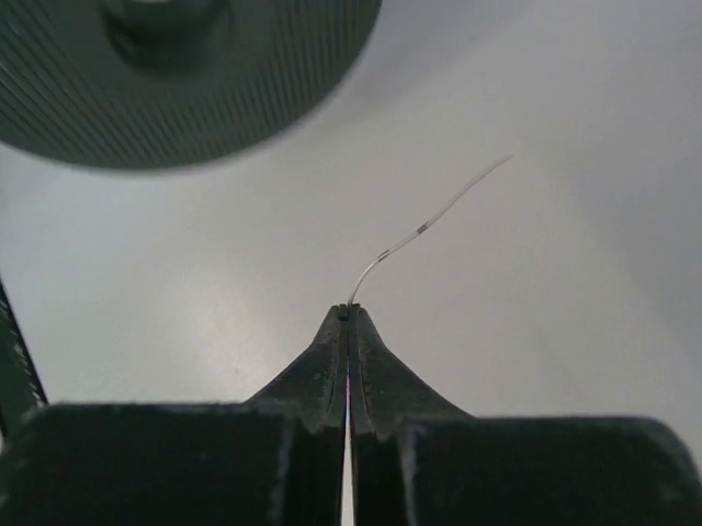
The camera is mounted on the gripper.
Between the spot at (174,207) and the spot at (183,128), what's closest to the camera? Return JSON.

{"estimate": "spot at (183,128)"}

Say the depth of the spot at (646,155). [centimetres] Return JSON.

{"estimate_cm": 28.4}

At what distance from the camera does the spot at (464,235) appear (centimetres)? Return JSON.

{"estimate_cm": 30.7}

What's the 3D distance the spot at (646,155) to the spot at (183,128) (centimetres)? Return JSON.

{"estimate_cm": 26.5}

How far off is the spot at (359,107) from whoever took this picture (centimetres)? Return JSON.

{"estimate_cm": 33.8}

